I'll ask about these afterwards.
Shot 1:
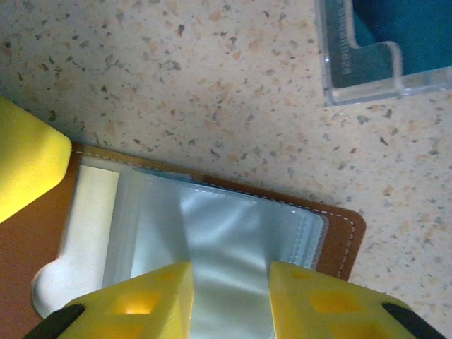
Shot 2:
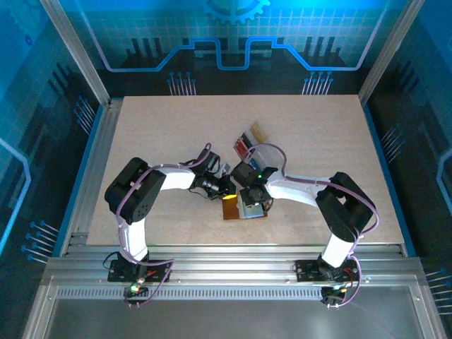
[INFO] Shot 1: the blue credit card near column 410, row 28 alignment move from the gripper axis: Right: 0.046 meters / up: 0.074 meters
